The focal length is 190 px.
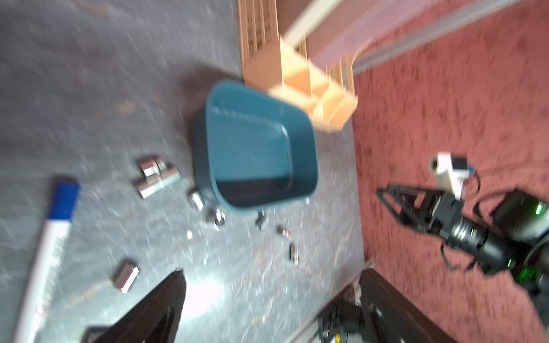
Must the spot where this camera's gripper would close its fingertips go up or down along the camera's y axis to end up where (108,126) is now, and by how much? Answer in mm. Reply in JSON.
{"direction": "up", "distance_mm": 94}

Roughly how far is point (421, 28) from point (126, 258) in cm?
97.7

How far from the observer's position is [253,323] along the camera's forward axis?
1.045 feet

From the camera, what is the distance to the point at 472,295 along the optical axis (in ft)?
1.874

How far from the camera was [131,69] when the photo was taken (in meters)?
0.229

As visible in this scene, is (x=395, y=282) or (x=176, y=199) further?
(x=395, y=282)

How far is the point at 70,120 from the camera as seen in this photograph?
18.7 cm

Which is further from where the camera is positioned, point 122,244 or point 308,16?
point 308,16

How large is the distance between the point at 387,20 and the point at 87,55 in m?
0.376

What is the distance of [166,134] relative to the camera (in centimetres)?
24.9

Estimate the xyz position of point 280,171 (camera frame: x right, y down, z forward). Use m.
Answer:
(0.018, 0.002, 0.406)

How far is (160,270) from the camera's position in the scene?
22.8 centimetres

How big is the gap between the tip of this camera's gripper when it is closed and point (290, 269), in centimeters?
34.1

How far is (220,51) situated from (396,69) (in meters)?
0.705

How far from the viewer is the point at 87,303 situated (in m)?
0.181

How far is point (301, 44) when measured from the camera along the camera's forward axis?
35.1cm

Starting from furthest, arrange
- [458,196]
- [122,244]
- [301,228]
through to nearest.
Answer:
[301,228], [458,196], [122,244]

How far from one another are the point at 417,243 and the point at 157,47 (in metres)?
0.865

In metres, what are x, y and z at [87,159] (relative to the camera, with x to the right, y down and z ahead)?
(-0.185, -0.010, 0.192)

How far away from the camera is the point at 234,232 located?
310 mm

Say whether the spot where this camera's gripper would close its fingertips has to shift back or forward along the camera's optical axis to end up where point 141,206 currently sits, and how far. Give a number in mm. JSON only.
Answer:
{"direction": "forward", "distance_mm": 126}

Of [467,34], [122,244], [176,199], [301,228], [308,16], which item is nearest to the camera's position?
[122,244]

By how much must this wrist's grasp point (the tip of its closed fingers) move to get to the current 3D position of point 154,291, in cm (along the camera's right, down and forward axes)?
(-4.8, -0.4, -1.7)

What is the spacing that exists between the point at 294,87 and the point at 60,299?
40.2 centimetres

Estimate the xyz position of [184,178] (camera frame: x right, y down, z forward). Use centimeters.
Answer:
(-11.9, 1.0, 26.0)

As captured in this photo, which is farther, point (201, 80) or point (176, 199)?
point (201, 80)

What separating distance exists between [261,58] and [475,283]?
0.824 metres
